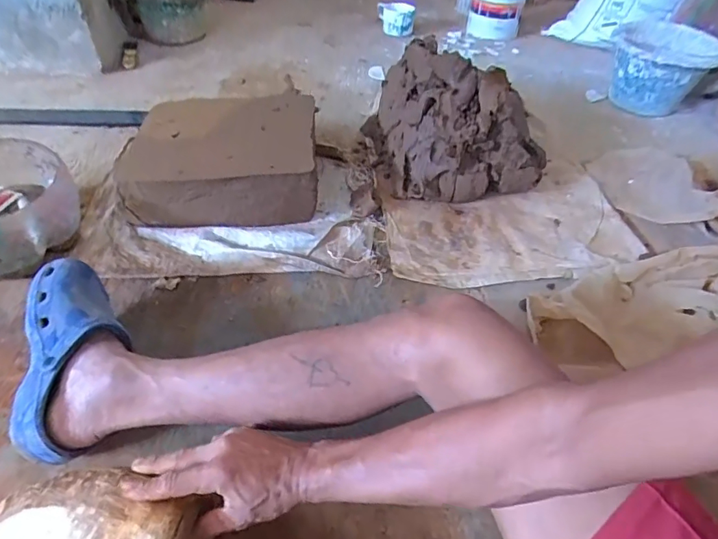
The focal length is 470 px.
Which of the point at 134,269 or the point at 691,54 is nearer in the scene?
the point at 134,269

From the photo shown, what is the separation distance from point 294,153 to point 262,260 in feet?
0.62

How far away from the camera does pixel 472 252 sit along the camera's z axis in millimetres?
823

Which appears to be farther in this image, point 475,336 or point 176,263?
point 176,263

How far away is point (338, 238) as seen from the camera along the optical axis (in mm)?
819

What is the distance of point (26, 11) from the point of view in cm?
112.3

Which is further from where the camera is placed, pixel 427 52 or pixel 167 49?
pixel 167 49

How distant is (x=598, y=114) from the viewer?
1158 mm

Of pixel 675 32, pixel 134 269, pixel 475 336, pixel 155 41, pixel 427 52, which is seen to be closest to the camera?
pixel 475 336

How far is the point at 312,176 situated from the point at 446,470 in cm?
53.6

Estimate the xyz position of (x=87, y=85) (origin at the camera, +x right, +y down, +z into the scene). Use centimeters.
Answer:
(-69.4, -47.0, 119.9)

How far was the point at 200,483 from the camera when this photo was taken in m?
0.43

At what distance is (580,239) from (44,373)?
32.88 inches

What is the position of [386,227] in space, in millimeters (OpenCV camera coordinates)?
(51, -77, 864)

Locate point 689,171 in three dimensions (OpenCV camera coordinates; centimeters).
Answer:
(63.0, -18.6, 89.3)

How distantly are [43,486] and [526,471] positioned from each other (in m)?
0.45

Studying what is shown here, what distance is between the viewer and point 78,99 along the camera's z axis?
1211 millimetres

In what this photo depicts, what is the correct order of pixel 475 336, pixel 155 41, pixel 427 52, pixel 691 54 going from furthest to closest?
1. pixel 155 41
2. pixel 691 54
3. pixel 427 52
4. pixel 475 336

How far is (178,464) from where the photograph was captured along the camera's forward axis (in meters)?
0.46

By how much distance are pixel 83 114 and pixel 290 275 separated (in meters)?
0.67

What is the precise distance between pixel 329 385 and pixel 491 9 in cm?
150.5

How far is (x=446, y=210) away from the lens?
0.90 metres

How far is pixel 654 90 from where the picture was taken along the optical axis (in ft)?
3.60
